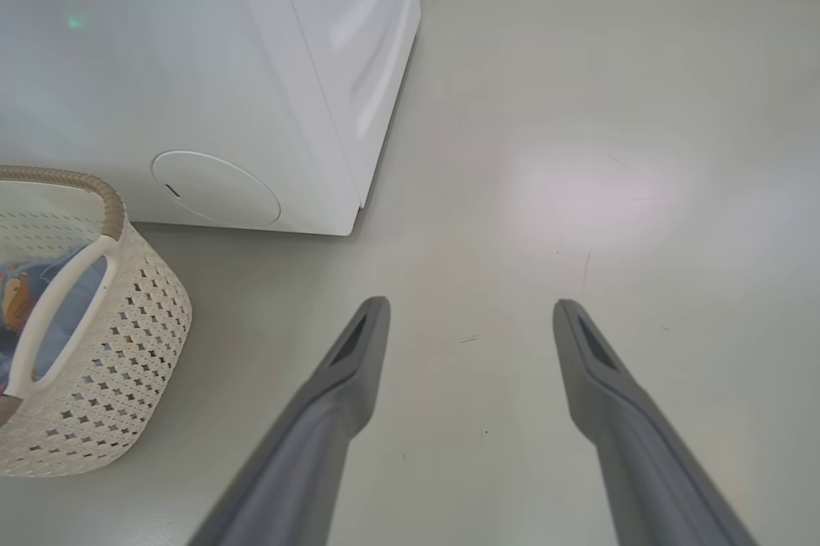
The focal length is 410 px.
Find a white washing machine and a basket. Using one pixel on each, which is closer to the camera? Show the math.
White washing machine: at (178, 66), depth ≈ 24.6 cm
Basket: at (6, 214), depth ≈ 33.9 cm
Depths: 24.6 < 33.9
Answer: white washing machine
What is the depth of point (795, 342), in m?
0.340
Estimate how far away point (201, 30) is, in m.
0.224
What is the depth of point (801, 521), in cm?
27.4
